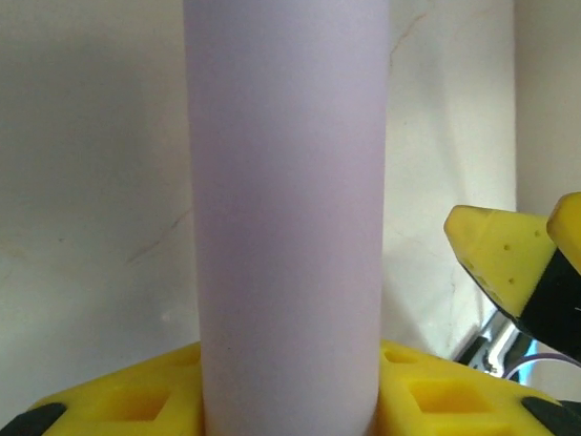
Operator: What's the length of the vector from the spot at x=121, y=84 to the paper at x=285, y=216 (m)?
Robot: about 0.125m
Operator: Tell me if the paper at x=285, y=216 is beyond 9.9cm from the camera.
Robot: no
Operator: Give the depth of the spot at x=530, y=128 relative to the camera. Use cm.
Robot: about 52.8cm
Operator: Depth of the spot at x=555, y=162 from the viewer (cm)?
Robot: about 53.6cm
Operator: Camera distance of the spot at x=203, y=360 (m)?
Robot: about 0.065m
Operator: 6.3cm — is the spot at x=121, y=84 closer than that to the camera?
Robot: no
